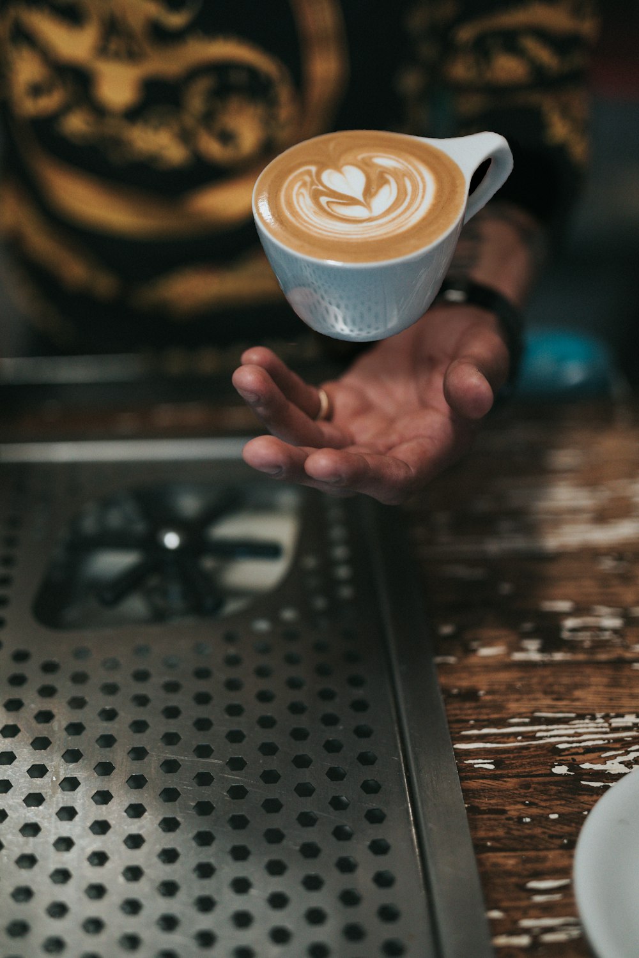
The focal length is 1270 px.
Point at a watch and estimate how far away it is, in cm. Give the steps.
Location: (494, 306)
Edges: (453, 277), (522, 352)
Apparent size = √((522 − 453)² + (352 − 277)²) = 102 px
Actual size ≈ 5.3 cm
Distance from the camera = focal length × actual size / apparent size = 1270 × 5.3 / 102 = 66.0 cm
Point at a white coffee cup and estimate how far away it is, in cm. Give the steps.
Location: (383, 276)
Edges: (289, 303), (510, 151)
Apparent size = √((510 − 289)² + (303 − 151)²) = 268 px
Actual size ≈ 11.0 cm
Distance from the camera = focal length × actual size / apparent size = 1270 × 11.0 / 268 = 52.1 cm
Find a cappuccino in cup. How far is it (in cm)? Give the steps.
Location: (370, 222)
Edges: (278, 280), (504, 140)
Apparent size = √((504 − 278)² + (280 − 140)²) = 266 px
Actual size ≈ 11.1 cm
Distance from the camera = focal length × actual size / apparent size = 1270 × 11.1 / 266 = 53.0 cm
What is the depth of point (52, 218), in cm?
79.3
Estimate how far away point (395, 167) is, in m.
0.551
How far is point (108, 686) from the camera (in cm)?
58.3
